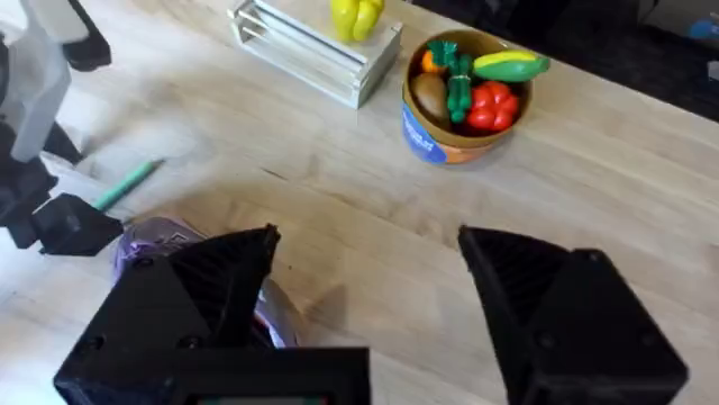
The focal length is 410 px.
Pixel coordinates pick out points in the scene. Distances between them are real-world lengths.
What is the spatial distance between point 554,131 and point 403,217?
0.768 feet

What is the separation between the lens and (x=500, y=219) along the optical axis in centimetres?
49.0

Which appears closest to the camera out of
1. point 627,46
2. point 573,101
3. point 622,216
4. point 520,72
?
point 520,72

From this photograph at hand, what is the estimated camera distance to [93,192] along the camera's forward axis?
470mm

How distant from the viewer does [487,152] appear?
517 mm

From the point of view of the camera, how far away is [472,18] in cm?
157.6

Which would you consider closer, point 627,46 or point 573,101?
point 573,101

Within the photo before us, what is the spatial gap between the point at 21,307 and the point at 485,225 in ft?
1.673

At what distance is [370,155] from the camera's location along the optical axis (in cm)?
50.5

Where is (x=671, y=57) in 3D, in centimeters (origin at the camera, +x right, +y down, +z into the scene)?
(125.9, -57.0, 168.3)

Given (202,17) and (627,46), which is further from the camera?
(627,46)

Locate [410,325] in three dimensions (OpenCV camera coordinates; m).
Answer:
(0.050, 0.140, 0.445)

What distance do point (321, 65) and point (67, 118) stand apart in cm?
31.3

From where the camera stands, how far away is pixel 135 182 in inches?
18.62

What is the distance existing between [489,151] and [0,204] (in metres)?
0.492

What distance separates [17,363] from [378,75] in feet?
1.637

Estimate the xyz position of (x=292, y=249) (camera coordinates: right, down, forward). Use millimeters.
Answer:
(-81, 59, 463)

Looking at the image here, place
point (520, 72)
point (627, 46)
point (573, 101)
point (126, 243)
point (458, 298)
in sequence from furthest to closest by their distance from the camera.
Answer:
point (627, 46) > point (573, 101) > point (458, 298) > point (520, 72) > point (126, 243)

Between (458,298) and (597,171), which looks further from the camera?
(597,171)

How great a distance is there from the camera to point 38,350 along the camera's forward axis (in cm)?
41.6

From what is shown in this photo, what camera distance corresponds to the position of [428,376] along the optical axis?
1.413 feet

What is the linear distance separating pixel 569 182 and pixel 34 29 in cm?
54.3

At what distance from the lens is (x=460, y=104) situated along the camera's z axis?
1.379ft
